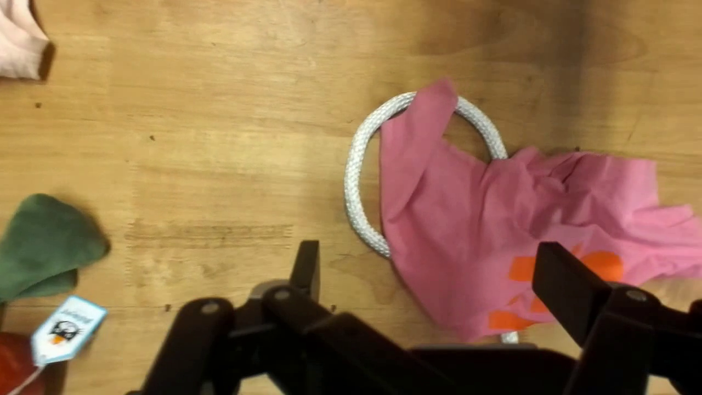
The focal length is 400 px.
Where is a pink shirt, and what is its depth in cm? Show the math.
Location: (466, 220)
Opposite edges: (363, 239), (639, 159)
Apparent size = sqrt((639 - 363)**2 + (239 - 159)**2) = 287 px
True size ~ 25.8 cm
Distance from the camera = focal length * true size / apparent size = 400 * 25.8 / 287 = 36.0 cm
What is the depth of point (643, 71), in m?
0.381
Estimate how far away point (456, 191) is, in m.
0.356
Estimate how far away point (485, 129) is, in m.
0.363
